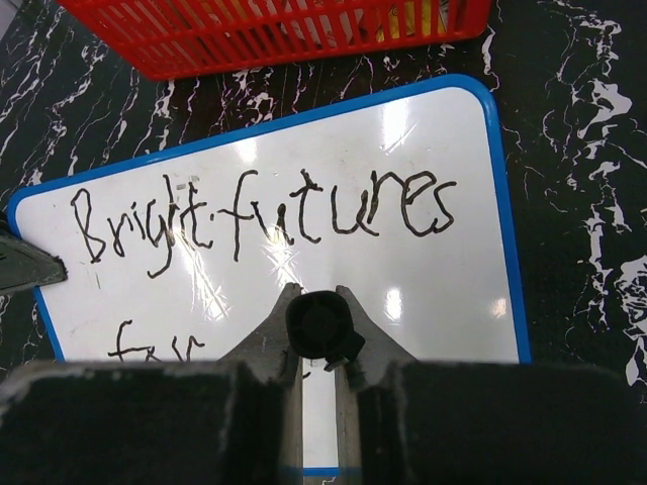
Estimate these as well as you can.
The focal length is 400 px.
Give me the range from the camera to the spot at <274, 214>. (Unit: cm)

about 21.3 centimeters

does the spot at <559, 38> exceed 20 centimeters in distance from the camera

yes

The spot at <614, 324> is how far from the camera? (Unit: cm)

about 25.0 centimeters

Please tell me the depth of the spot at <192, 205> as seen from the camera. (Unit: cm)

about 22.3 centimeters

